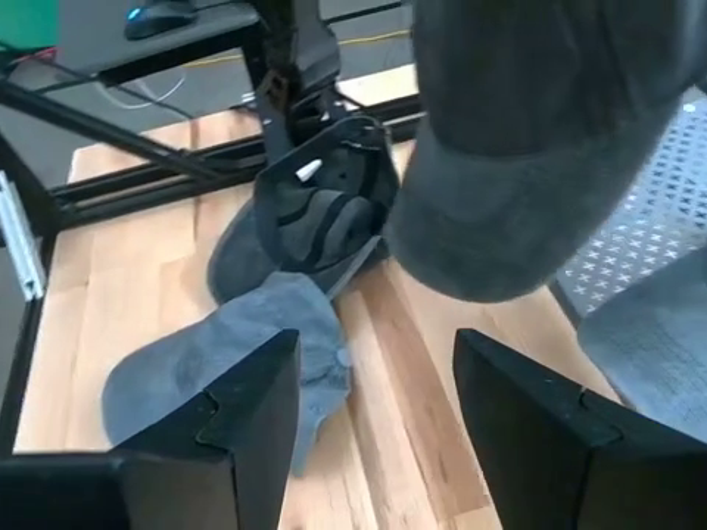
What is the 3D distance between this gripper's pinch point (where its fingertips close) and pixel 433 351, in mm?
360

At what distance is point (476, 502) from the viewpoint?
371mm

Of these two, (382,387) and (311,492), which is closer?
(311,492)

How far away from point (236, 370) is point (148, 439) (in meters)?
0.023

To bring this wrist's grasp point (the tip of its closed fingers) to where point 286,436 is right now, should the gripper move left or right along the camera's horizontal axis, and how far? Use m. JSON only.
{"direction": "left", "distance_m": 0.020}

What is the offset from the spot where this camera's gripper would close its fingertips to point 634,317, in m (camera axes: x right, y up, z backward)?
(0.152, -0.011, -0.164)

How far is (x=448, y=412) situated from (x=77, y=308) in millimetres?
429

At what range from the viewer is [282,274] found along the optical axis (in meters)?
0.494

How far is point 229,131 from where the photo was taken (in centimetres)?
72.4

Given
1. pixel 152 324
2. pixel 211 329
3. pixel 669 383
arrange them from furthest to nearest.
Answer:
pixel 152 324
pixel 211 329
pixel 669 383

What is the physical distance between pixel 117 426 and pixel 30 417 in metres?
0.123

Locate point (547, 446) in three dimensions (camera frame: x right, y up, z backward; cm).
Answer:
(2.8, -2.6, -6.9)

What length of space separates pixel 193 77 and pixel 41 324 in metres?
2.243

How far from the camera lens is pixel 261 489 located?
0.072 metres

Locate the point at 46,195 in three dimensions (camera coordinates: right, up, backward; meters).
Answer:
(-0.394, 0.090, -0.595)

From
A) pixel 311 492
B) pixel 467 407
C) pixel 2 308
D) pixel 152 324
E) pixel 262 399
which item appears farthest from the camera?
pixel 2 308

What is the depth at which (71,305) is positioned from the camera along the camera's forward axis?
21.46 inches

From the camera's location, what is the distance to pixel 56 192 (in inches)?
24.92

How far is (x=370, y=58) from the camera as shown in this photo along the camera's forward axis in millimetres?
2488

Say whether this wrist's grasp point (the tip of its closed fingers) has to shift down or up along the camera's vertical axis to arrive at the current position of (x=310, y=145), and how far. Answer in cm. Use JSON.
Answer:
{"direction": "up", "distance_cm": 16.8}

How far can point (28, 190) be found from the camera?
0.574 m

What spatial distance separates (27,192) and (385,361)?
48.5 cm

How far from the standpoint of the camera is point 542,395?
0.073 meters

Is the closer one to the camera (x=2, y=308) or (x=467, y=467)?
(x=467, y=467)

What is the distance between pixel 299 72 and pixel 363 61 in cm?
210.6

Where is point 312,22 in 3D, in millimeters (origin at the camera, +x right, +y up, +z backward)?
(-45, 268, -525)

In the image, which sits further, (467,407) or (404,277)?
(404,277)
